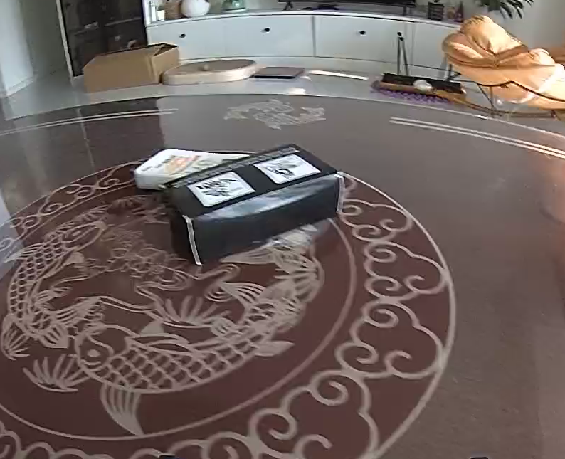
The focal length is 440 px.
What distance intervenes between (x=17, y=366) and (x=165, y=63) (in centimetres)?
288.8

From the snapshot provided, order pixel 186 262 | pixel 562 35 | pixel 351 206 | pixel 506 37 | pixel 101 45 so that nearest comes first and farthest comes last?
pixel 186 262 → pixel 351 206 → pixel 506 37 → pixel 562 35 → pixel 101 45

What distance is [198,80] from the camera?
258.4 centimetres

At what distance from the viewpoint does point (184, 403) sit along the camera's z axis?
0.176m

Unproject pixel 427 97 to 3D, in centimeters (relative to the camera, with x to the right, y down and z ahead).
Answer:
(70.7, -70.9, 208.9)

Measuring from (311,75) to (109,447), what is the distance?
2.623 metres

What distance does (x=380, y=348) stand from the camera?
197 millimetres

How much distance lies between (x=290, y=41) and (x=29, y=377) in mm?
2783

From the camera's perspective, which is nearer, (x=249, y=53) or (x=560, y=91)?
(x=560, y=91)

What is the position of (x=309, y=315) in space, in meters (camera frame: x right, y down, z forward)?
(0.014, 0.043, 0.217)

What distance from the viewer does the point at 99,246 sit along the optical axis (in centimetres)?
28.6

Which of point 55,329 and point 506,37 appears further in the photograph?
point 506,37

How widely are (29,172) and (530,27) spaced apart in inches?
114.47

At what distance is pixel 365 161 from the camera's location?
37.0 cm

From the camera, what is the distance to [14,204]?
1.214ft

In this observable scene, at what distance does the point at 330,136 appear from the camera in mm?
422

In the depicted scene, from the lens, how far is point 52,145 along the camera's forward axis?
1.641 feet

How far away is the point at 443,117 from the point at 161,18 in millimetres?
2997

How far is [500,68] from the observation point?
4.753 ft

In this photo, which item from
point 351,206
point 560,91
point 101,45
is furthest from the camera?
point 101,45

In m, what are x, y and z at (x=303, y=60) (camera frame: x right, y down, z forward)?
(0.113, -1.108, 2.696)

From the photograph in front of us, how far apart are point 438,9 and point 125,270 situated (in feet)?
9.279

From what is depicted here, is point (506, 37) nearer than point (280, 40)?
Yes
